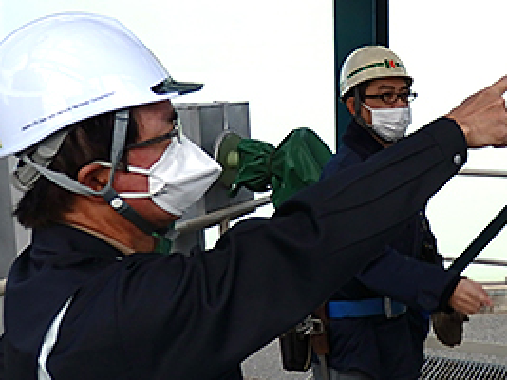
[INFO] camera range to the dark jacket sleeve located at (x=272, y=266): 1.27 m
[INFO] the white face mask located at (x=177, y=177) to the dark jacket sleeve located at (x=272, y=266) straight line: 0.24 m
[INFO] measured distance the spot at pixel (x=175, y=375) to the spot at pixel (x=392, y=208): 0.36 m
